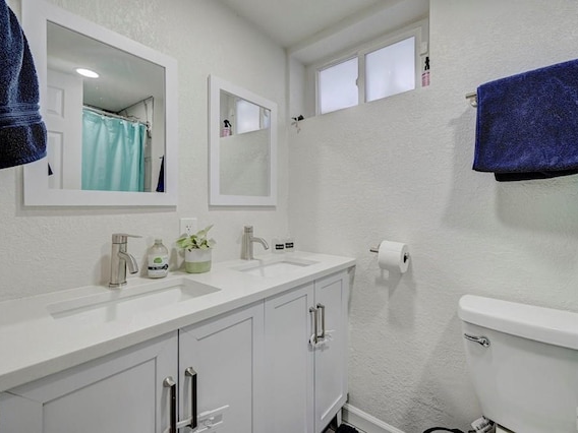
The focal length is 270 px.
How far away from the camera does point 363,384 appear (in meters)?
1.53

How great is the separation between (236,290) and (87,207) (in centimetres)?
63

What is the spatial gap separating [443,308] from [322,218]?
81 centimetres

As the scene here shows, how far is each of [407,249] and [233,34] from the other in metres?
1.52

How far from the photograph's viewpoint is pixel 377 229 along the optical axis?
1494mm

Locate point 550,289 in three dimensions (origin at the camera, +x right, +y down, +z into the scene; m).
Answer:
(1.01, 0.28, 1.04)

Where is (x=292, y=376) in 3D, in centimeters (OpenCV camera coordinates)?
(2, 68, 115)

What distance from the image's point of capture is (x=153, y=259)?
1.13 m

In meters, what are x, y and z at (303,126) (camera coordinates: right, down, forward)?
(0.10, -0.60, 1.80)

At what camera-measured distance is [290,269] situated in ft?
5.14

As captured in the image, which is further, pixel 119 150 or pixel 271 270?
pixel 271 270

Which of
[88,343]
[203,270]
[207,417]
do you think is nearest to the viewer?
[88,343]

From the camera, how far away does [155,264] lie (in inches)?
44.4

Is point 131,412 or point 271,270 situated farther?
point 271,270

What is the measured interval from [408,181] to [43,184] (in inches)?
59.2

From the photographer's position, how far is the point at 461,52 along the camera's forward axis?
123 cm

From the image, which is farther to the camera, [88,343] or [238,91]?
[238,91]

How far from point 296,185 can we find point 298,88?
72cm

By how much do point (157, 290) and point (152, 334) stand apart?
1.49 ft

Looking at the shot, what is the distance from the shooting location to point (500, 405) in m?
0.96

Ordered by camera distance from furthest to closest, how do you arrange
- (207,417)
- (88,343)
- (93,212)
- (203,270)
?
(203,270) > (93,212) > (207,417) > (88,343)

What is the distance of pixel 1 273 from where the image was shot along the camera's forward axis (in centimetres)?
84

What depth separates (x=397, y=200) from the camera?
1420mm
